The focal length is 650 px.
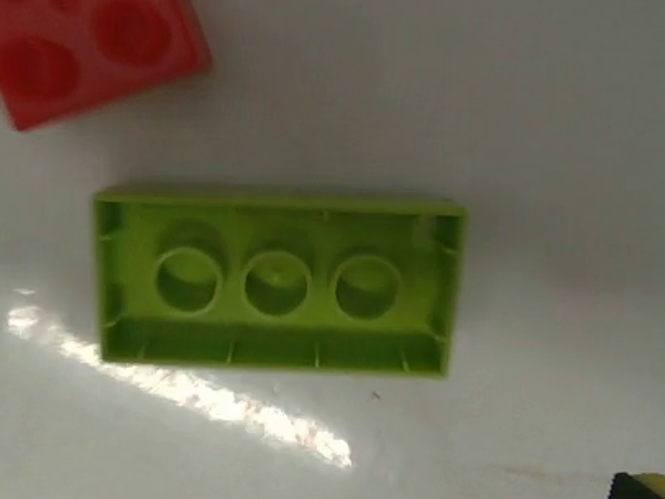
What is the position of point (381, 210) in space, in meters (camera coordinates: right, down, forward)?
(0.008, -0.007, 0.113)

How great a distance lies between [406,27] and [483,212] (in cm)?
3.7

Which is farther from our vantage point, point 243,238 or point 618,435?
point 618,435

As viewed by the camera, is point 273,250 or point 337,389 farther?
point 337,389

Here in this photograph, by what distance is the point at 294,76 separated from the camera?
11.7 cm

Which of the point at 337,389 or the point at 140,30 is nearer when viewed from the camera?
the point at 140,30

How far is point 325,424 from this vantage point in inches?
5.35

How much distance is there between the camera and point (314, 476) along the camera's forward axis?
0.456 ft

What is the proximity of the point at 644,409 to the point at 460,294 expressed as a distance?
0.048 meters

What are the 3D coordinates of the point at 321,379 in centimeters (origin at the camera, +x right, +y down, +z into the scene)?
(-0.3, 2.7, 13.3)

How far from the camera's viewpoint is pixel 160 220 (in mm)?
113

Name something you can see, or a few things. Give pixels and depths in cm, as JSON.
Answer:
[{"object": "green lego", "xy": [278, 283], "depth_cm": 11.7}]

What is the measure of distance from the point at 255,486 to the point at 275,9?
0.098 m

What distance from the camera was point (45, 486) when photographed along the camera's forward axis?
0.136m

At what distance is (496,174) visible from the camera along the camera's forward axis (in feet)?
0.406

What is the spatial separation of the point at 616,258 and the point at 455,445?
5.0 centimetres

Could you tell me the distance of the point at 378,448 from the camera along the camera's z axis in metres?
0.138

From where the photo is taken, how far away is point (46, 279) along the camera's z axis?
0.407 ft
